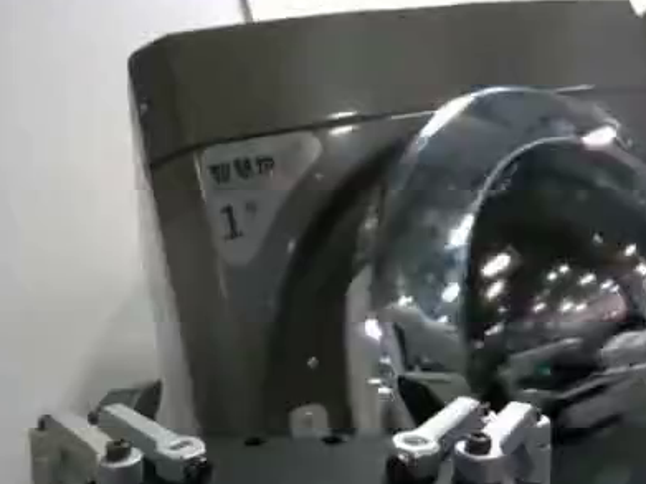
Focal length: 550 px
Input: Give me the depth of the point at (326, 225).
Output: 20.5 inches
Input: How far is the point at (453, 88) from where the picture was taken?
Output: 24.2 inches
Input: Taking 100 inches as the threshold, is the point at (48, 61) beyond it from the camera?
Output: no
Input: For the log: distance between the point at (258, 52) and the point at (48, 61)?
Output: 40.5 inches
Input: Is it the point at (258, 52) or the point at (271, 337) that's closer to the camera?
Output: the point at (271, 337)
